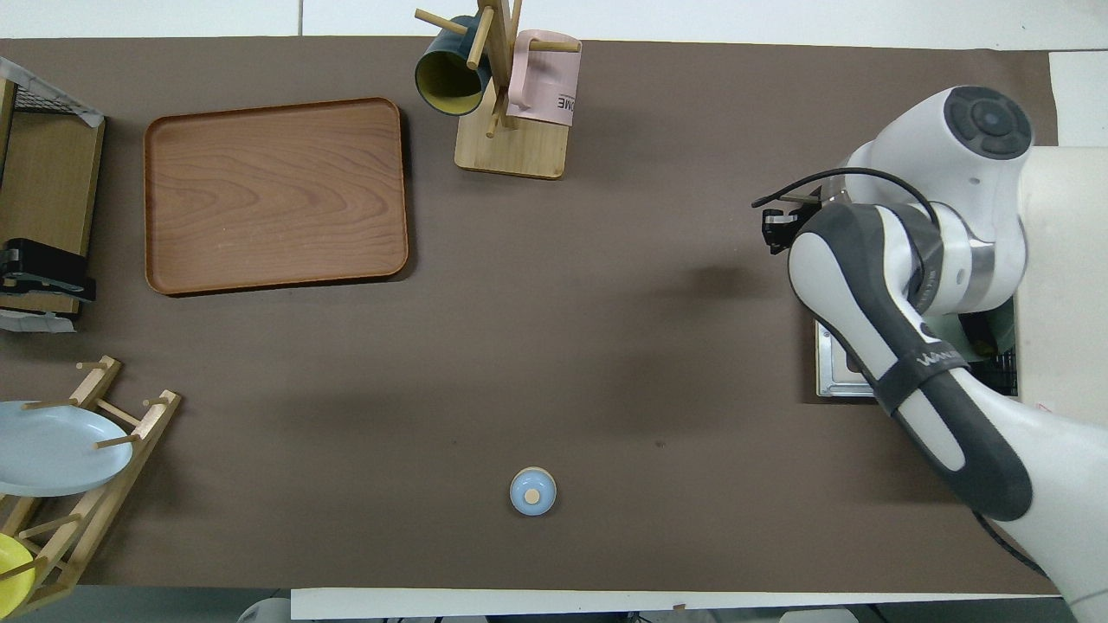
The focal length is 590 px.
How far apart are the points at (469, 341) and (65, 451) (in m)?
0.52
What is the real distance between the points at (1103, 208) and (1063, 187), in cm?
35.1
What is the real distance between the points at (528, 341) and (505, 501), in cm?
22.7
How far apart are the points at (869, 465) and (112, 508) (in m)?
1.06
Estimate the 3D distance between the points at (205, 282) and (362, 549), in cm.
44.0
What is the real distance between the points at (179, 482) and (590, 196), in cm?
70.7
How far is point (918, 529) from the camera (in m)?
0.83
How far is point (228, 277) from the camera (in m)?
0.85
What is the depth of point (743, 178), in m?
0.88
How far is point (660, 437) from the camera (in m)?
0.84
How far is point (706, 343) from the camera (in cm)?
84.9
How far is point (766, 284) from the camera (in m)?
0.86
